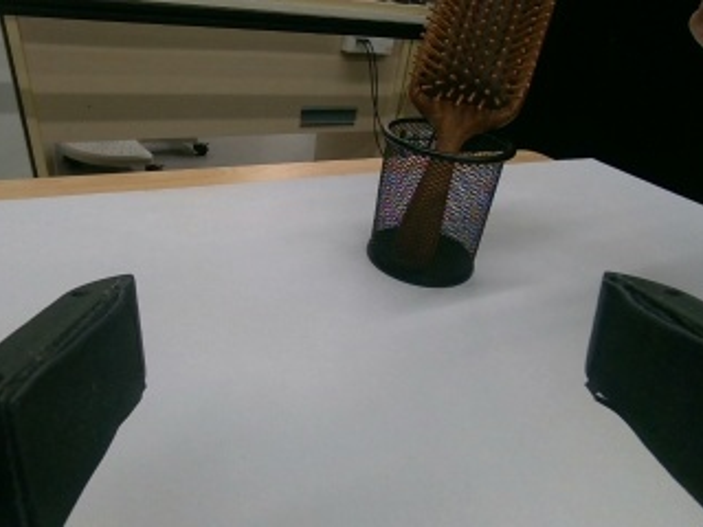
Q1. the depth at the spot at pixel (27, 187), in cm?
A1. 44.3 cm.

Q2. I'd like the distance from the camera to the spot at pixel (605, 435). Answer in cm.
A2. 24.9 cm.

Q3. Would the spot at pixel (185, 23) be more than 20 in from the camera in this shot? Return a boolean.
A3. True

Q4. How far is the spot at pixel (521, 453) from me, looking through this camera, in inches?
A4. 9.1 in.

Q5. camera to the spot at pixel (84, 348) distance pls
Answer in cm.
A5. 6.9 cm.

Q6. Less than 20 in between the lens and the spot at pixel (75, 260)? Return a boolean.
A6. True

